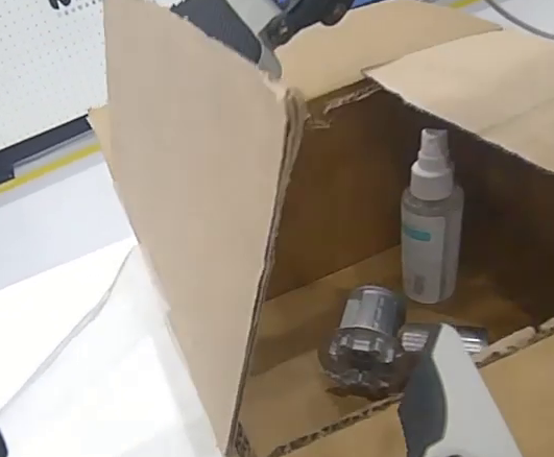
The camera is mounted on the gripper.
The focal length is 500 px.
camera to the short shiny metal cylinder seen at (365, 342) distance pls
32.3 centimeters
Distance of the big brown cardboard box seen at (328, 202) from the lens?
41.2 centimeters
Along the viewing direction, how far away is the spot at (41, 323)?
47.1 centimeters
